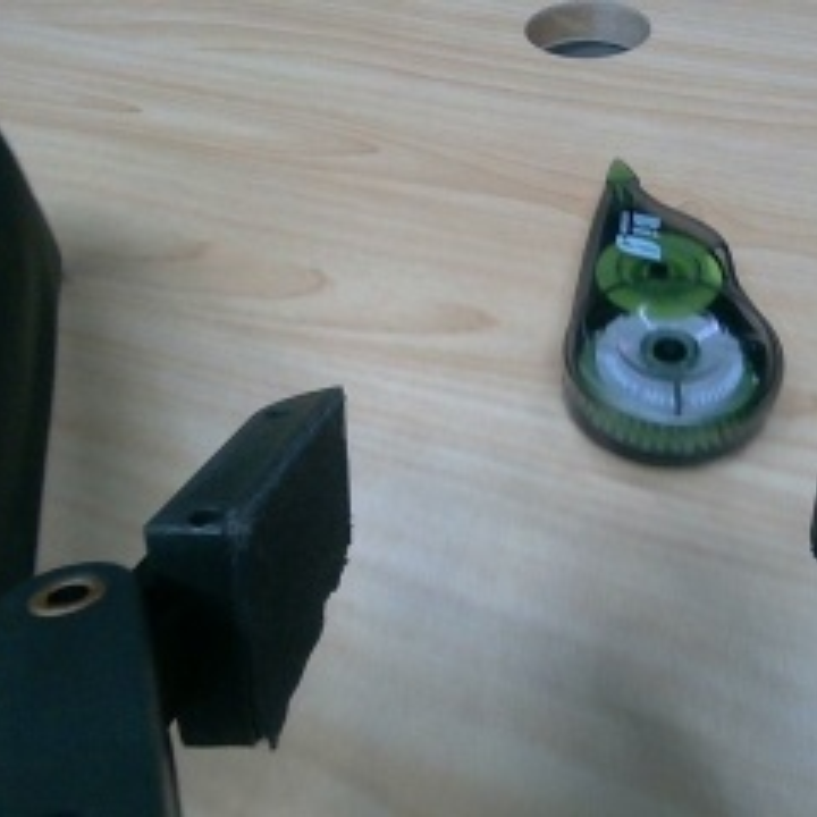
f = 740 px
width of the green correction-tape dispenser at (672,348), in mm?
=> 49
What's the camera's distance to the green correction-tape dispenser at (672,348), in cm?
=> 16.6
